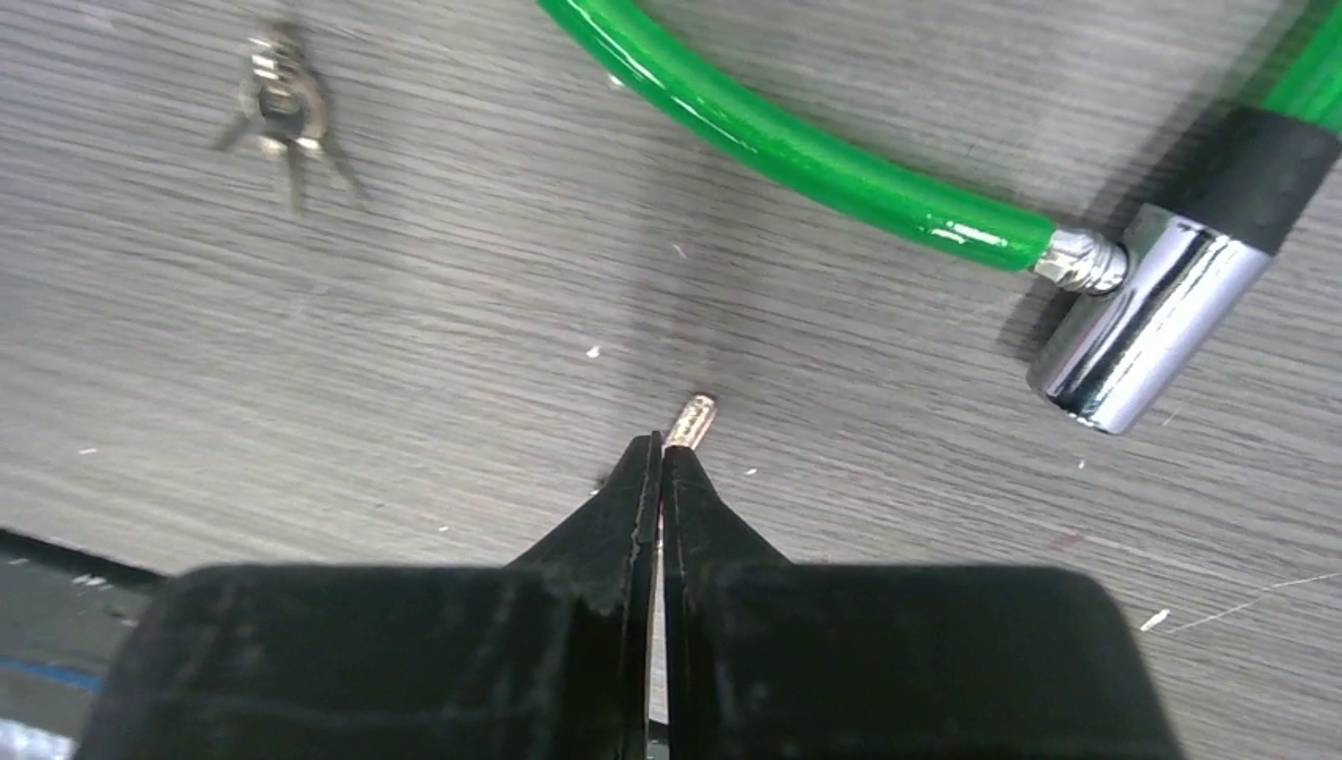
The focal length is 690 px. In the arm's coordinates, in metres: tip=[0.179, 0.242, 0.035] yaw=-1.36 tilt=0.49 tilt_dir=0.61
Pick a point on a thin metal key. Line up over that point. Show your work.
Thin metal key: at (282, 117)
Going straight down, the gripper lands at: (680, 414)
Gap right in the picture ≈ -0.088 m
Gap up in the picture ≈ 0.068 m
Picture right, in the arm's axes = (cos(yaw), sin(yaw)) = (cos(-1.36), sin(-1.36)) = (0.209, -0.978)
Picture up, in the arm's axes = (-sin(yaw), cos(yaw)) = (0.978, 0.209)
Move = gap right * picture right + gap up * picture up = -0.088 * (0.209, -0.978) + 0.068 * (0.978, 0.209) = (0.048, 0.100) m
Target = tip + move = (0.179, 0.242) + (0.048, 0.100) = (0.227, 0.342) m
Length of the move = sqrt(0.048^2 + 0.100^2) = 0.111 m
Lined up before moving (within 0.02 m)? 0.111 >= 0.02, so no
